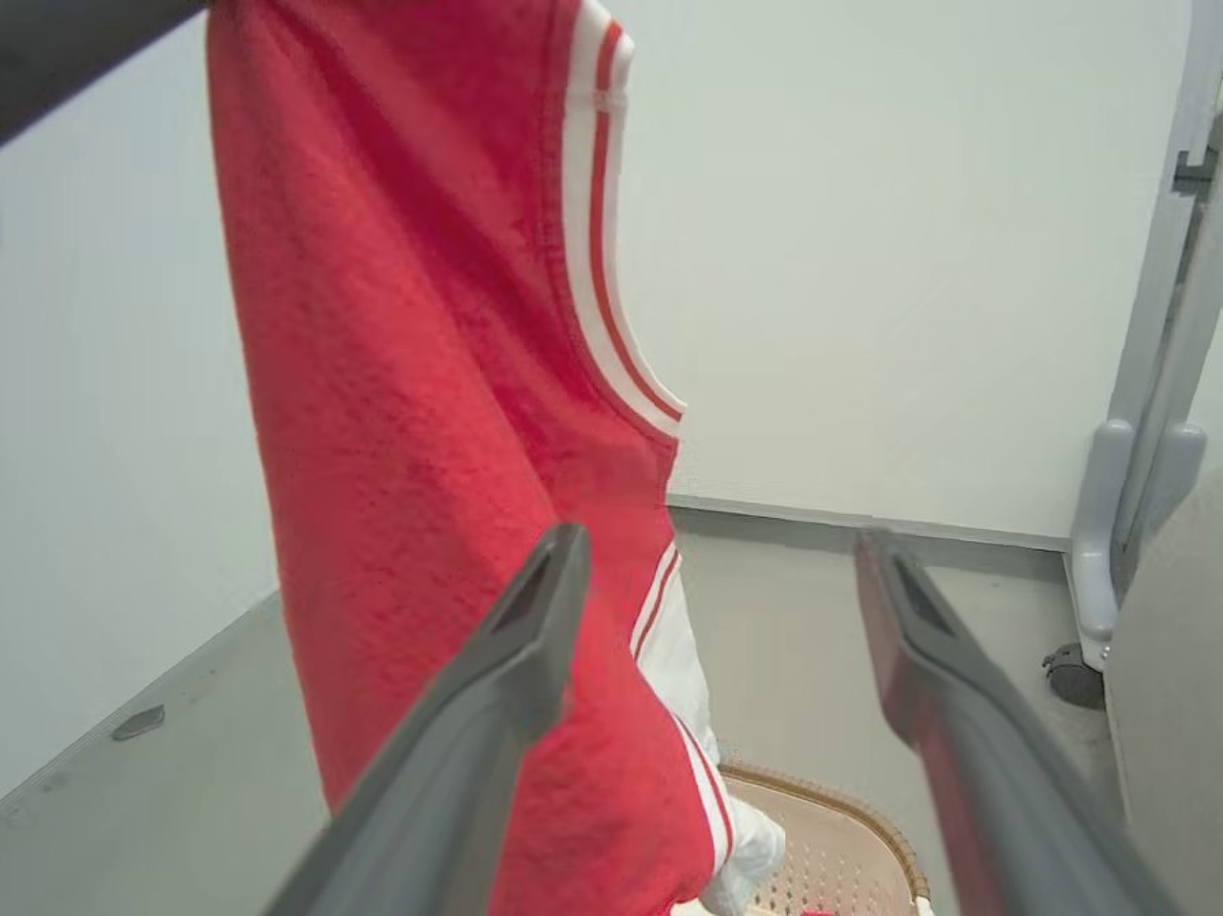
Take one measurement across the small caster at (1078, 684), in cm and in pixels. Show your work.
Physical size ≈ 6.6 cm
Opposite edges: (1054, 652), (1096, 708)
Size in pixels = √((1096 − 1054)² + (708 − 652)²) = 70 px
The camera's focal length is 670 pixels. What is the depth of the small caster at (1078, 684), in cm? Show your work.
Distance = focal length × physical size / size in pixels = 670 × 6.6 / 70 = 63.2 cm
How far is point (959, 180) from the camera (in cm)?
65.6
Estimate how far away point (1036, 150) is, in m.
0.622
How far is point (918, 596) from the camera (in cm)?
9.3
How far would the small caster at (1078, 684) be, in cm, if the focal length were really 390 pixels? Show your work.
Distance = focal length × physical size / size in pixels = 390 × 6.6 / 70 = 36.8 cm
